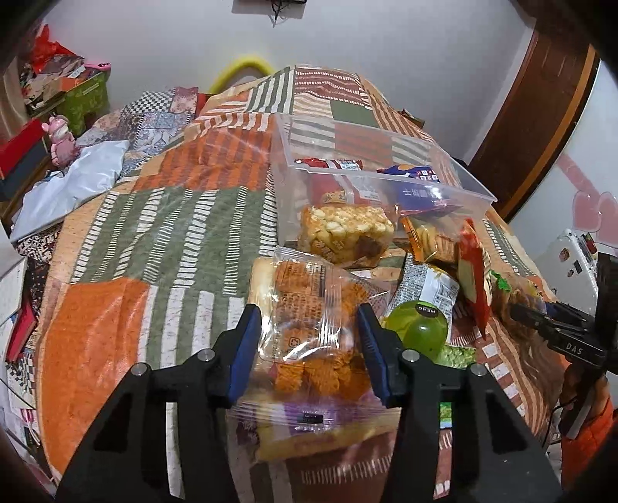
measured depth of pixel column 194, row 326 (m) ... 0.148
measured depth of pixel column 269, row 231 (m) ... 0.220
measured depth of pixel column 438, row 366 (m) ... 0.068
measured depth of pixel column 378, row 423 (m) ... 0.106
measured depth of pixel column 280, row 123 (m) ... 0.232
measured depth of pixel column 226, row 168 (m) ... 0.270
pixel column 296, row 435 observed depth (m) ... 0.099
